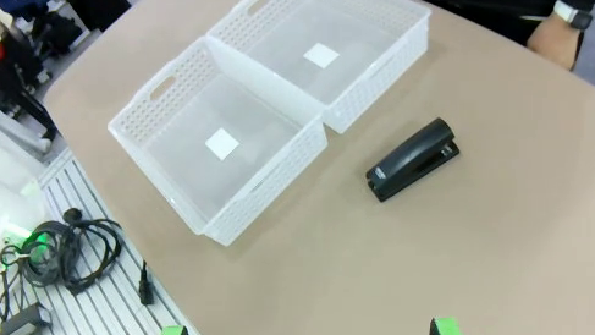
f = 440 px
Q1. how long is the thing, the black stapler
Round it.
A1. 0.11 meters.

